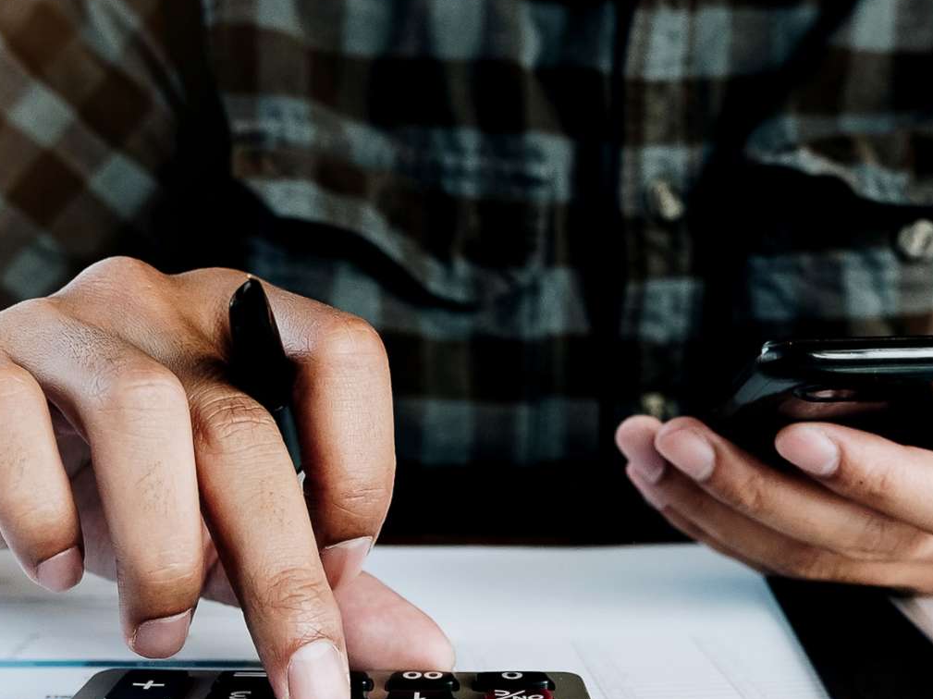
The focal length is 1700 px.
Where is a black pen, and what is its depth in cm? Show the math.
Pixel: (260, 359)
Edge pixels: (239, 288), (296, 469)
Size in pixels = √((296 − 239)² + (469 − 288)²) = 190 px
True size ≈ 4.5 cm
Distance from the camera = focal length × true size / size in pixels = 1700 × 4.5 / 190 = 40.3 cm
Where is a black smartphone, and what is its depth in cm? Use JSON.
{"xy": [905, 387], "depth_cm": 42.7}
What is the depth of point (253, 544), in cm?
37.8
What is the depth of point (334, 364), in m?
0.406
